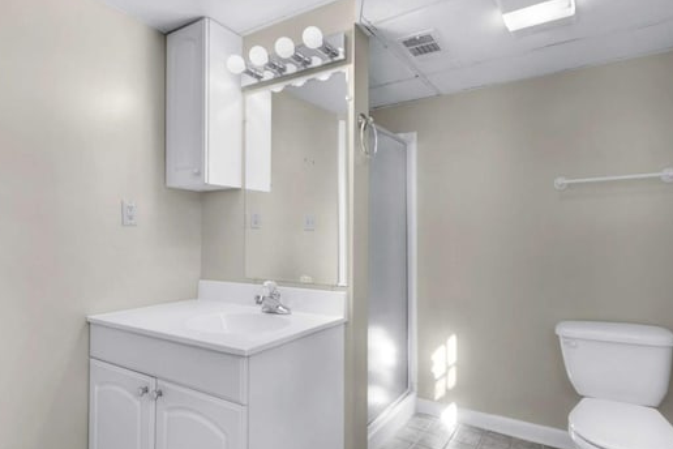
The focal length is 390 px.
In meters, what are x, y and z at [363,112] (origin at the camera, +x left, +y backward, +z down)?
(-0.13, -1.79, -0.50)

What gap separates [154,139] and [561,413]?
8.58 ft

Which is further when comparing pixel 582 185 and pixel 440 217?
pixel 440 217

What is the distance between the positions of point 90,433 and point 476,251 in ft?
7.12

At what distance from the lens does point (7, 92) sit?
60.4 inches

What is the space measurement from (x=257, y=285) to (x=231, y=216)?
41 cm

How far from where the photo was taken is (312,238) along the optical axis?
6.08ft

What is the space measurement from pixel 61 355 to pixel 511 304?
88.3 inches

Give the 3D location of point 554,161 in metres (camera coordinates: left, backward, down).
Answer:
(-1.23, -2.14, -0.35)

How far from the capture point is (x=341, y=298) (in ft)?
5.51

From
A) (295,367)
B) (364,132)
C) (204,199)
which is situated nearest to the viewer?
(295,367)

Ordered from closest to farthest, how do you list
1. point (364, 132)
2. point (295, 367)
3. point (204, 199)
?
point (295, 367)
point (364, 132)
point (204, 199)

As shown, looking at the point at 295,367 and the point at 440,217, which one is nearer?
the point at 295,367

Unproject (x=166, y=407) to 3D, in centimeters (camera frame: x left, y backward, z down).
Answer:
(62, -142, 67)

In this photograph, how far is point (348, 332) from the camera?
1.66 metres

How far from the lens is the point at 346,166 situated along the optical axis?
68.9 inches

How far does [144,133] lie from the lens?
1970mm

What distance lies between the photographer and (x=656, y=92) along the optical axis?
1.89m

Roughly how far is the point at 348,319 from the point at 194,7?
156cm

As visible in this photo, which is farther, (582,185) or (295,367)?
(582,185)

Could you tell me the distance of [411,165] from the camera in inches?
103

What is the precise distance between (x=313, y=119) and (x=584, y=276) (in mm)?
1644

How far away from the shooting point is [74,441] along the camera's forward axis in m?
1.68
